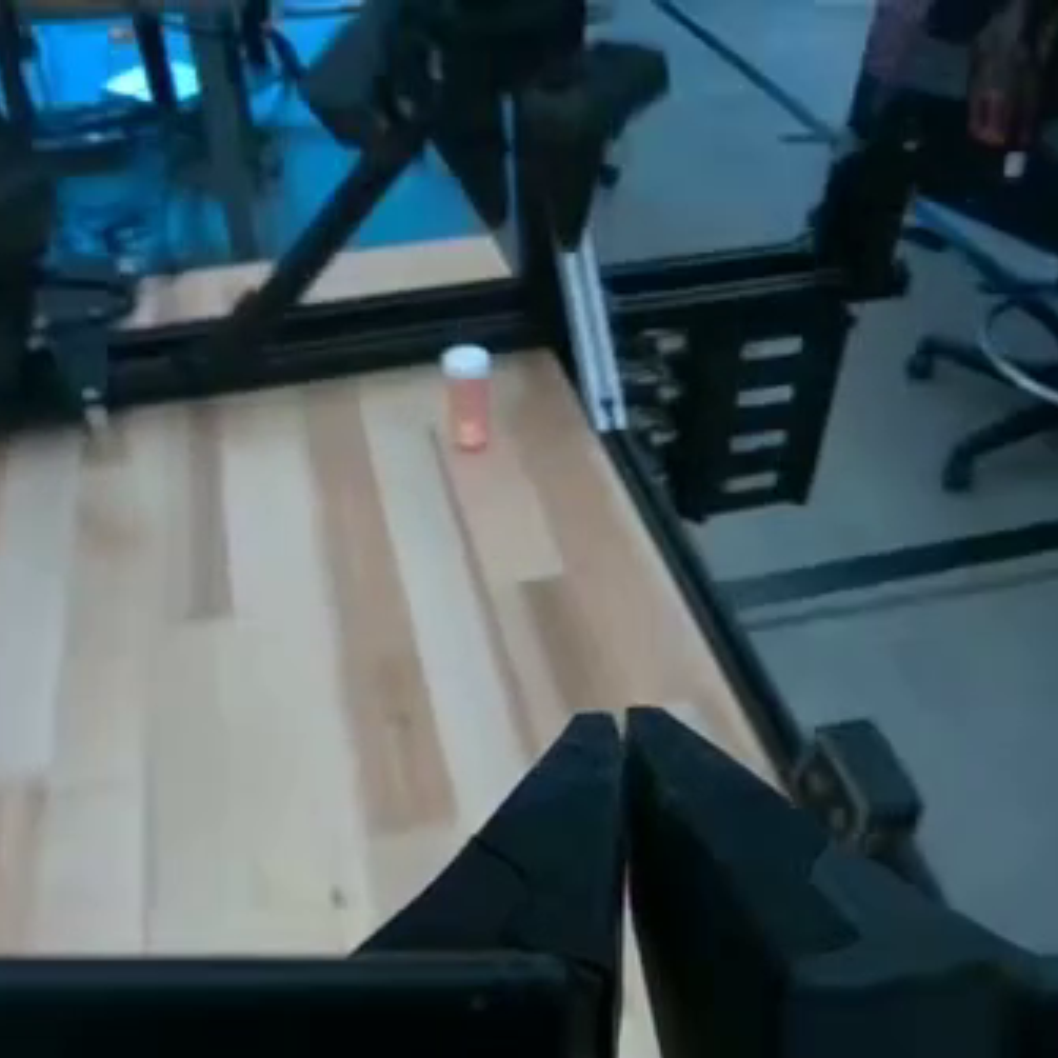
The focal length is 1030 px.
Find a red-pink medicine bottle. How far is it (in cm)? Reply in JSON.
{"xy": [465, 361], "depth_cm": 60.7}
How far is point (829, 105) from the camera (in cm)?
343.4
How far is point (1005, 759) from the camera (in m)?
1.465
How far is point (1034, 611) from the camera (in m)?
1.683
